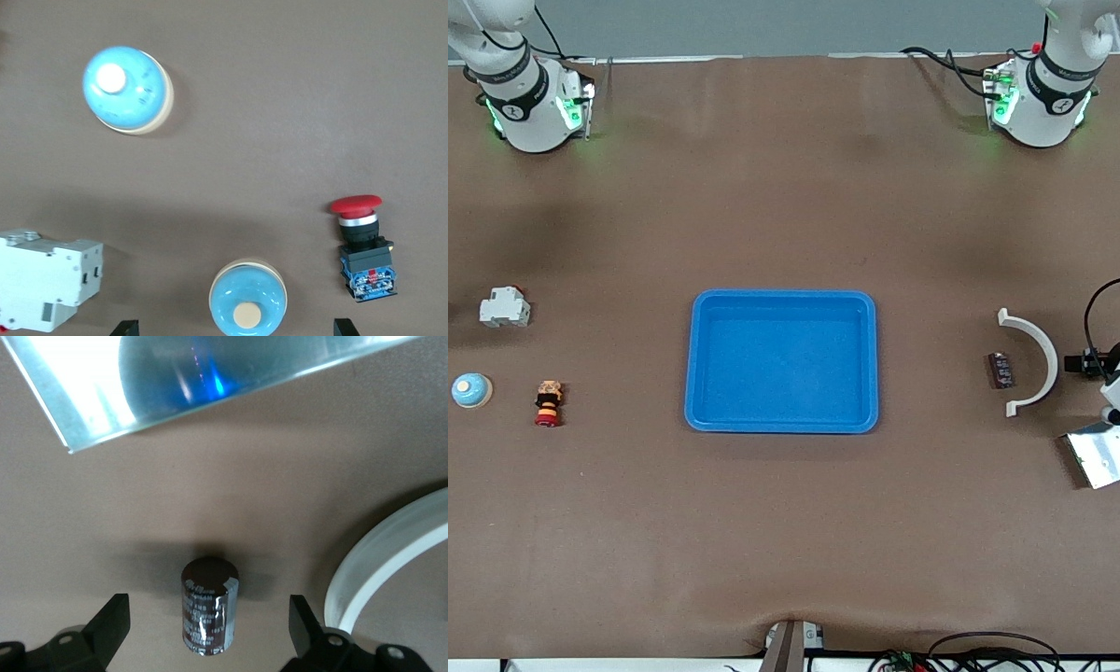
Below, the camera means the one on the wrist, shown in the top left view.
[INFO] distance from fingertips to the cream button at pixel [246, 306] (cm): 7.7
